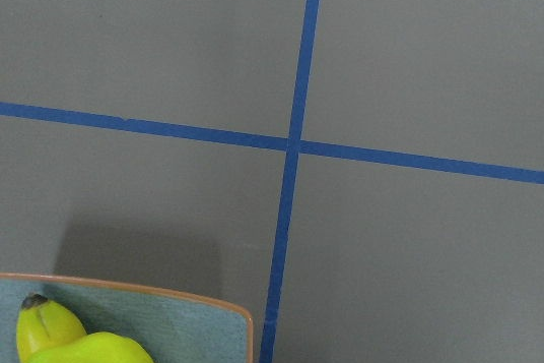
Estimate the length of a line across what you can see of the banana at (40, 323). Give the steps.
Physical size ≈ 3.6 cm
Opposite edges: (27, 296), (52, 346)
Size in the image = √((52 - 27)² + (346 - 296)²) = 56 px
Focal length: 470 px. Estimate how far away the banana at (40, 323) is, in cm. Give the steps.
Depth = focal length × physical size / size in the image = 470 × 3.6 / 56 = 30.2 cm
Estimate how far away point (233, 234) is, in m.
0.37
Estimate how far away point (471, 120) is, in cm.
37.4
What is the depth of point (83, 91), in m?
0.37
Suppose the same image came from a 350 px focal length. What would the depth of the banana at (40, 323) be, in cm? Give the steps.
Depth = focal length × physical size / size in the image = 350 × 3.6 / 56 = 22.5 cm
